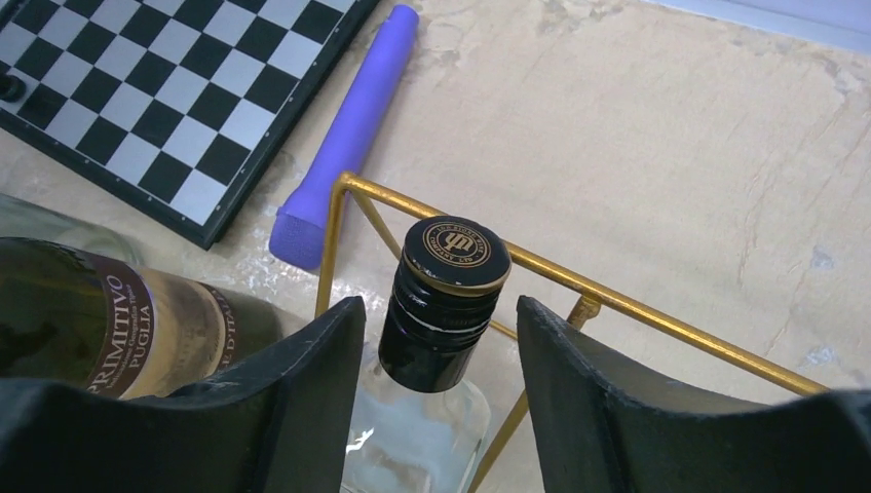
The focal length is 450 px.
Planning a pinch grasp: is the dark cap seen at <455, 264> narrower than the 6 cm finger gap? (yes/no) Yes
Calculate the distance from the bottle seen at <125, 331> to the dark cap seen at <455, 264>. 15.8 cm
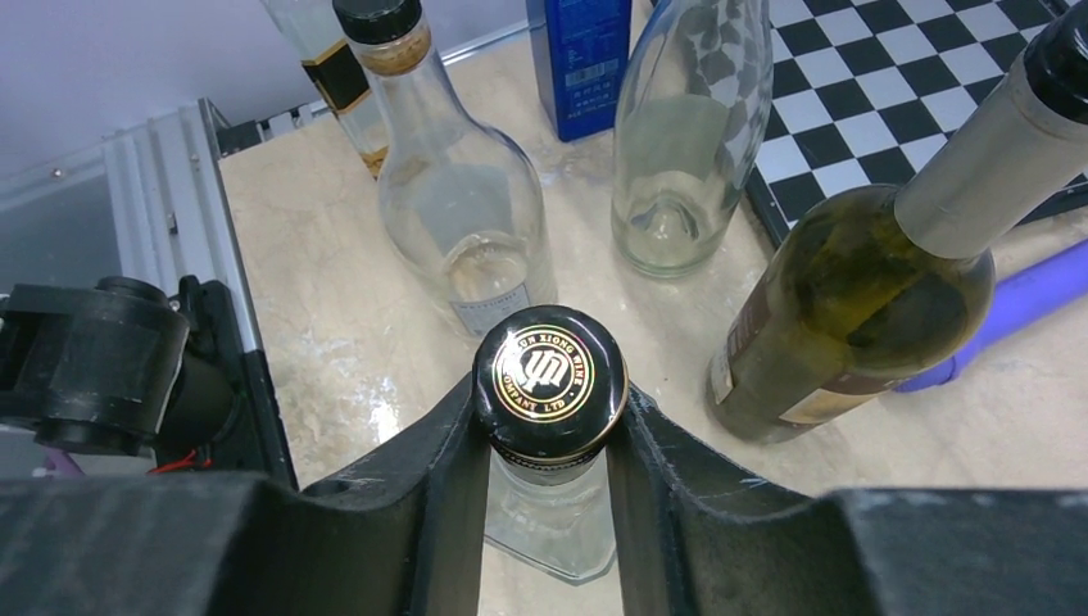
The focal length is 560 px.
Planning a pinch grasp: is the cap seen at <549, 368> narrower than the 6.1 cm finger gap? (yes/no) Yes
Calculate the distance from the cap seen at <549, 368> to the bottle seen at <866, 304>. 13.5 cm
